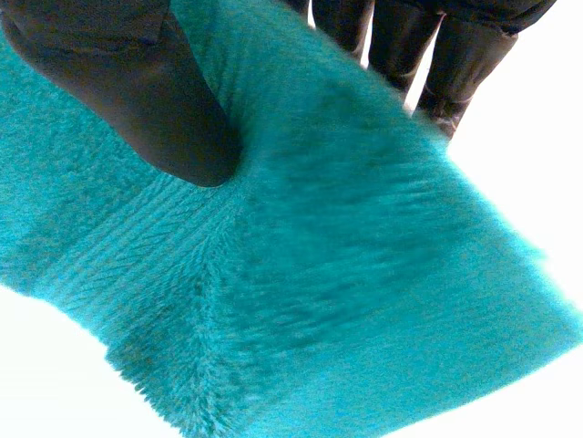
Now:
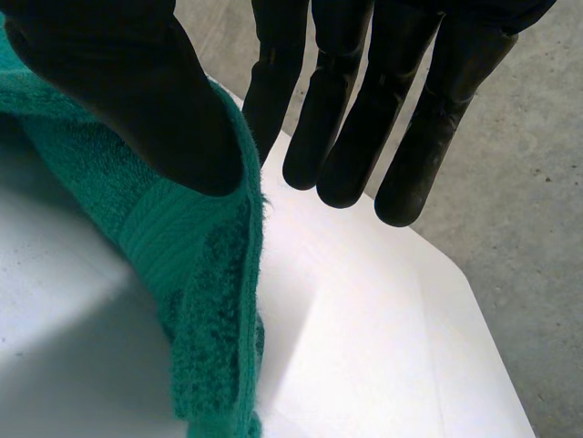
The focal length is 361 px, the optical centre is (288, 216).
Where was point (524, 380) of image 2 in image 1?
out of view
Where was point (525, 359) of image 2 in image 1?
out of view
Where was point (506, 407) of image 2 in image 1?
out of view
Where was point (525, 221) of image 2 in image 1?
out of view
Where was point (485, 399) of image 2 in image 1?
out of view
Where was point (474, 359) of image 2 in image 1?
out of view
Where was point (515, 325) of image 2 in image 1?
out of view
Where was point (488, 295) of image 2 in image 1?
out of view
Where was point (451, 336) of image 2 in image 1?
out of view
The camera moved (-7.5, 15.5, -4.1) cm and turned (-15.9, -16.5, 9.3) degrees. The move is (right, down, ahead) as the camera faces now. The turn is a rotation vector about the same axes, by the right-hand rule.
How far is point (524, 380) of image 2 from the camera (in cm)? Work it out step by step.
In image 1: out of view, so can't triangulate
Depth by eye ~ 72.1 cm
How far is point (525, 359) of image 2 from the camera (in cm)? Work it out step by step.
In image 1: out of view, so can't triangulate
Depth by eye ~ 70.7 cm
